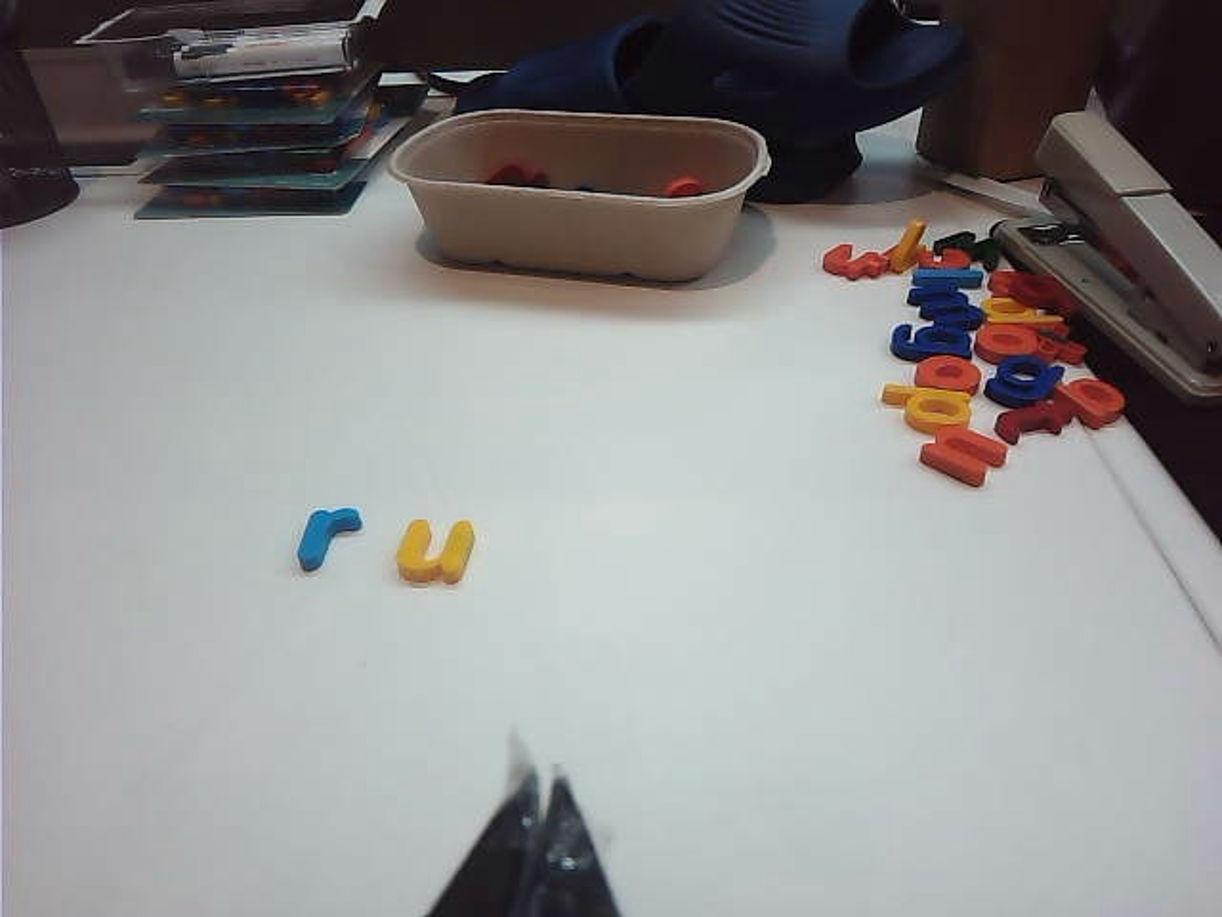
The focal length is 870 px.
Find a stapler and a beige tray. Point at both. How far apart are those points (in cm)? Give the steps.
Stapler: pixel (1138, 262), depth ≈ 36.1 cm
Beige tray: pixel (617, 228), depth ≈ 40.9 cm
Difference in the image plane ≈ 21.8 cm
Depth difference = 40.9 - 36.1 = 4.8 cm
Straight-line distance = √(difference in the image plane² + depth difference²) = √(21.8² + 4.8²) = 22.3 cm
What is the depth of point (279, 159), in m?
0.531
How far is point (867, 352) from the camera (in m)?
0.377
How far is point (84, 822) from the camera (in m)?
0.218
